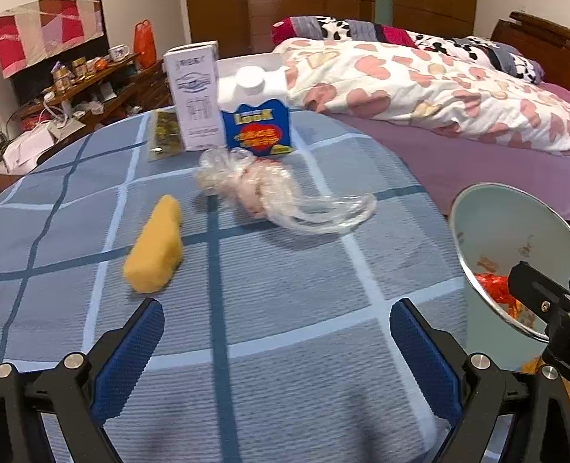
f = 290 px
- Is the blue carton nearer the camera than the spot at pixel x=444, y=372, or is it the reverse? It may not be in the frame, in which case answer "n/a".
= spot at pixel x=444, y=372
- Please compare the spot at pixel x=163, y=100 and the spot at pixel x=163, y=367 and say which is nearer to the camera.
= spot at pixel x=163, y=367
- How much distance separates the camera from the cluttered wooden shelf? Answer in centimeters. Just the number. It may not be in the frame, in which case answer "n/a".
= 101.2
